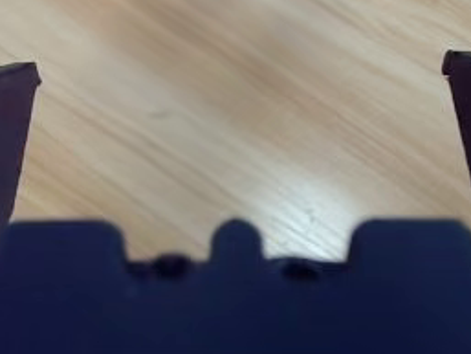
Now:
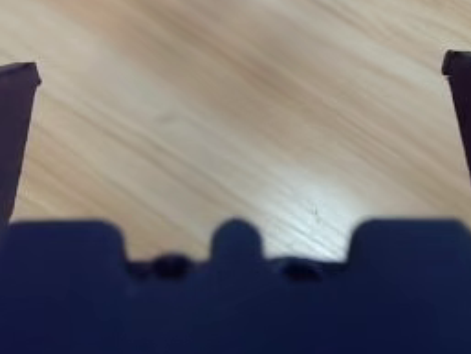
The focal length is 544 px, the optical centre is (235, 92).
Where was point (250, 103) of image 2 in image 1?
[245, 101]
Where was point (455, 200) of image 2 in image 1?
[452, 201]
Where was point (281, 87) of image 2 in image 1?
[277, 84]
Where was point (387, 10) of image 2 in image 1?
[384, 8]
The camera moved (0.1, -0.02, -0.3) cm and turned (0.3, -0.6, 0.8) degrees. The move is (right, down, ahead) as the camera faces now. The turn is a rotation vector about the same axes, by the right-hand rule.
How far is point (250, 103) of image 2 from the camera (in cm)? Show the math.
In image 1: (245, 101)
Lens distortion: small
With the camera's turn undone = (245, 101) rotated by (-0.3, 0.6, -0.8) degrees = (251, 104)
Parallax in x = 251 − 250 = 1 px, too small to triangulate
Estimated depth ≈ 36.0 cm
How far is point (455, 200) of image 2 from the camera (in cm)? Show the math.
In image 1: (452, 201)
Lens distortion: small
With the camera's turn undone = (452, 201) rotated by (-0.3, 0.6, -0.8) degrees = (460, 201)
Parallax in x = 460 − 455 = 5 px, too small to triangulate
Estimated depth ≈ 34.9 cm
